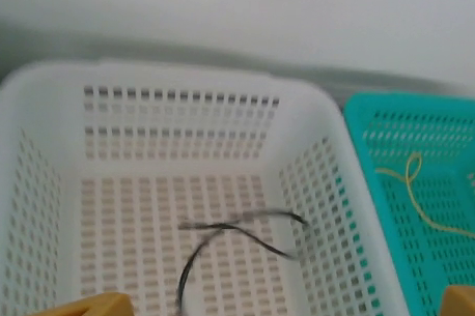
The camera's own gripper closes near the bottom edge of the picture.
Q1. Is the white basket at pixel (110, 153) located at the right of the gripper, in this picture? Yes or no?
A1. No.

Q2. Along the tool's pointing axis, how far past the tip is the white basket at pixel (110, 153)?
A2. 0.252 m.

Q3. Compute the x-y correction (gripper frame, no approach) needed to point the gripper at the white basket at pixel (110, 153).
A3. 0.153 m left / 0.080 m down.

